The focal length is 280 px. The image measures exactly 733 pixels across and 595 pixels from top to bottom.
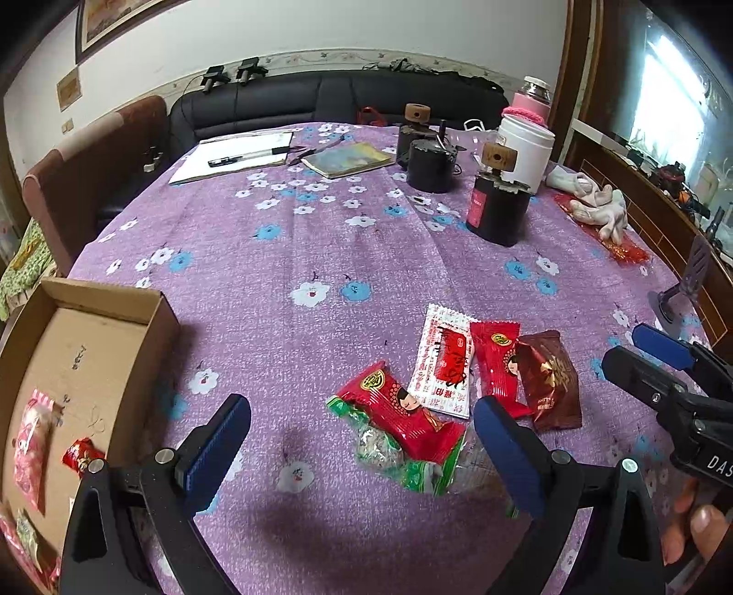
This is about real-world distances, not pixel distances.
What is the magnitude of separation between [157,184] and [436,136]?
16.43 inches

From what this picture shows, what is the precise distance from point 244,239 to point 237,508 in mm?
213

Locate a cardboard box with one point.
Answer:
[91,348]

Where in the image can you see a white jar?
[524,146]

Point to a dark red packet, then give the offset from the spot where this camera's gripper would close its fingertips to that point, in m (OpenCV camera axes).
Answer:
[549, 380], offset (0.113, 0.004, 0.009)

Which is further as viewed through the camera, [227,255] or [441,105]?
[441,105]

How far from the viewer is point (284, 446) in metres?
0.132

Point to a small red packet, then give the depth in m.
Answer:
[497, 366], 0.148 m

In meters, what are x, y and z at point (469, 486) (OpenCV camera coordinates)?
(0.052, 0.083, 0.111)

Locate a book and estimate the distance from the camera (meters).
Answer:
(348, 158), 0.347 meters

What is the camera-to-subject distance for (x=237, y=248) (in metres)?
0.224

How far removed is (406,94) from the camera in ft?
3.292

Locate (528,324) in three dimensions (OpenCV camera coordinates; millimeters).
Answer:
(127, 7, 189)

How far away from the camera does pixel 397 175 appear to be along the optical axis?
33.1 cm

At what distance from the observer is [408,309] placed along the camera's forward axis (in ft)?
0.630

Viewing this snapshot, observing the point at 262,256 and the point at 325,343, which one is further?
the point at 262,256

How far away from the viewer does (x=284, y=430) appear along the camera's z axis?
13.7cm

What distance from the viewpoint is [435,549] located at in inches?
3.93

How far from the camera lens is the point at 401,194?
11.32 inches

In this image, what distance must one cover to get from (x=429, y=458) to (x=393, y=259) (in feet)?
0.496

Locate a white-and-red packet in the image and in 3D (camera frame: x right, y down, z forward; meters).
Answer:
(444, 361), at (0.047, 0.027, 0.156)

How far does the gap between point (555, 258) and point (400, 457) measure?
10.02 inches
